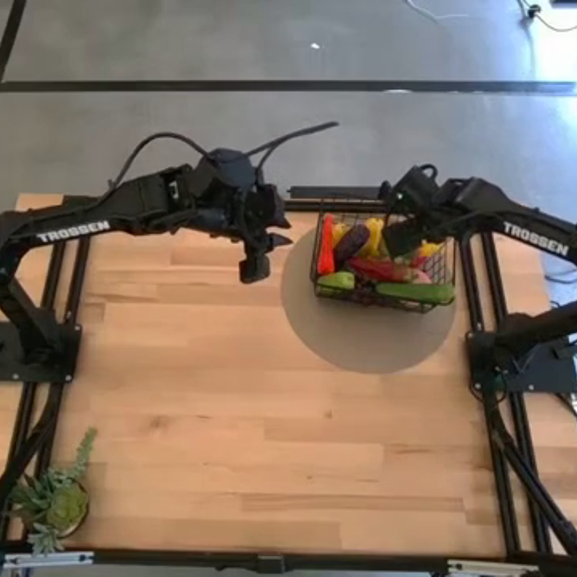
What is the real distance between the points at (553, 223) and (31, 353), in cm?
87.2
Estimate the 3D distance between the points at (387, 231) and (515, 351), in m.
0.314
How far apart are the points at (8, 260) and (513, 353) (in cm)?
84.0
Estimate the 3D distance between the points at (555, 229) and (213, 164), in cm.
47.3
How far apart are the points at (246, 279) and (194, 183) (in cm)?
17.1
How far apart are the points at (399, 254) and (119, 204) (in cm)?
52.5
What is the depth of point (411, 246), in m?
0.942
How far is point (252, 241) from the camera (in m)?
0.789
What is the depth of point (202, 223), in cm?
72.8
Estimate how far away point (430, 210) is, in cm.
80.5
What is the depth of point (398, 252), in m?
0.946
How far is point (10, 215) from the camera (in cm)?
65.6
